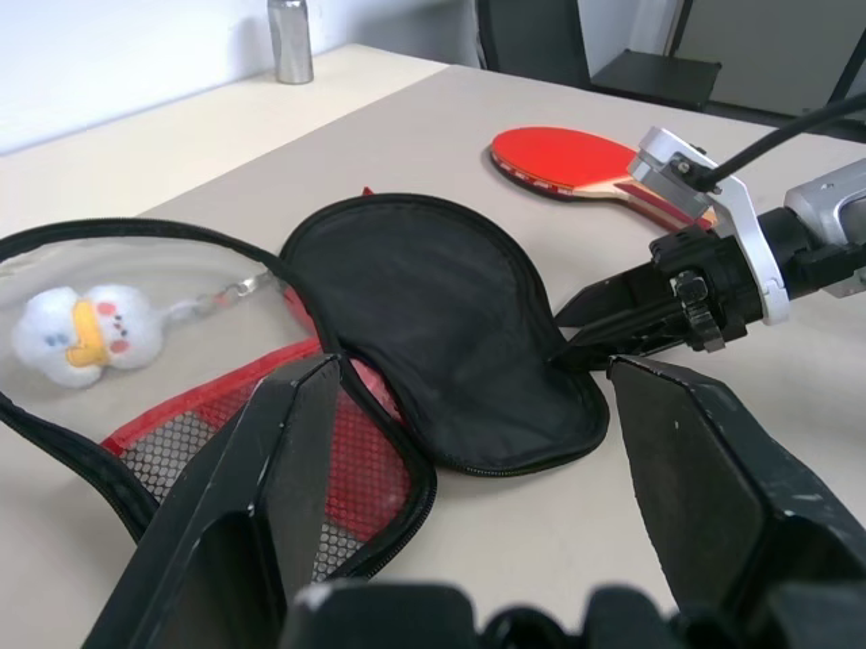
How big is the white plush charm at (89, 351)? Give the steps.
Actual span ≈ 5.0 cm
Edge pixels: (89, 291), (89, 384)
Span in pixels = 384 - 291 = 93 px
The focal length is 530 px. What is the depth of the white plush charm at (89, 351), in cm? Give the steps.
Distance = focal length · actual span / span in pixels = 530 · 5.0 / 93 = 28.5 cm
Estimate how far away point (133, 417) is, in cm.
26.8
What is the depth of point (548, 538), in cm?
23.1
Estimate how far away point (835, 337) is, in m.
0.336
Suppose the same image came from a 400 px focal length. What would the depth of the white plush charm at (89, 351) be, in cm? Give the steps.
Distance = focal length · actual span / span in pixels = 400 · 5.0 / 93 = 21.5 cm
